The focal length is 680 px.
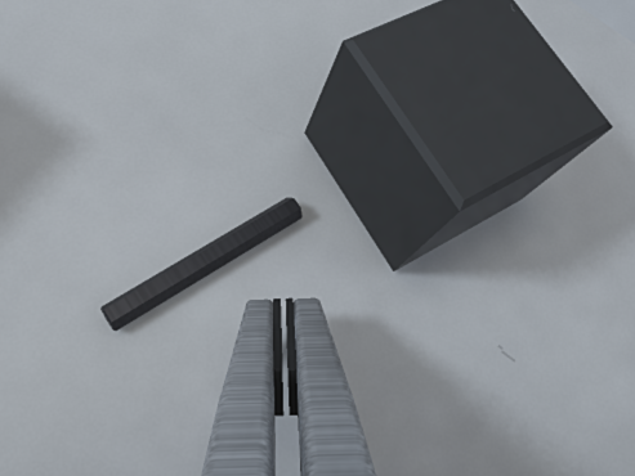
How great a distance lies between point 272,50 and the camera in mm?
187

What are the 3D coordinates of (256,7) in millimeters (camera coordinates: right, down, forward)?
(-17, -66, 191)

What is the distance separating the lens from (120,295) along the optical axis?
6.12 inches

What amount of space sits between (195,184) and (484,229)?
76mm

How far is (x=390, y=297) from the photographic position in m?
0.17

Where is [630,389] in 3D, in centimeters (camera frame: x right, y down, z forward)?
(7.8, 3.7, 17.6)

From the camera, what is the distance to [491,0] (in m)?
0.15

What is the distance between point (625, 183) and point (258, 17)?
114mm

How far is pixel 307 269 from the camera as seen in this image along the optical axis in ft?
0.55

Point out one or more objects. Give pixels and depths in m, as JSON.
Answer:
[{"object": "cube", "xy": [447, 120], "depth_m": 0.139}]

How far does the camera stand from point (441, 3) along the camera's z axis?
0.15 m

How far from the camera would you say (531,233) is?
185 mm

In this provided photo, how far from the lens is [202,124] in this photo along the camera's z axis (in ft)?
0.57

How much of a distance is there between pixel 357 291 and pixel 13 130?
93 mm
